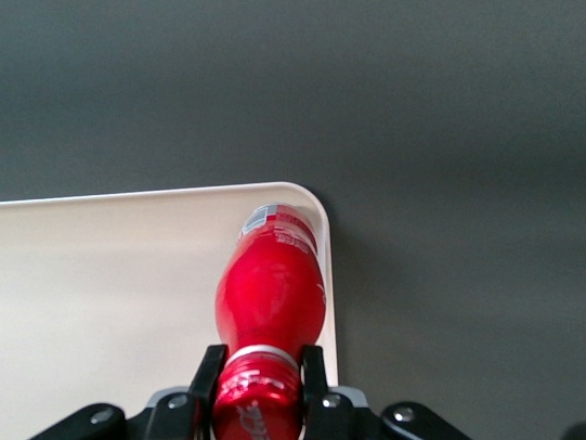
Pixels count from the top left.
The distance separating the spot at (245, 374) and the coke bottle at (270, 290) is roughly 4 centimeters.
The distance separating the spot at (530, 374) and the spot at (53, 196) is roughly 38 centimeters.
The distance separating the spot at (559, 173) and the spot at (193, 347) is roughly 29 centimeters.
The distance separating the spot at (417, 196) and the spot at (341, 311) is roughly 10 centimeters.
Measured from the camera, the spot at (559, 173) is 29 centimeters away.
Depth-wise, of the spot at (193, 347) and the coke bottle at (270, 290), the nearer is the coke bottle at (270, 290).
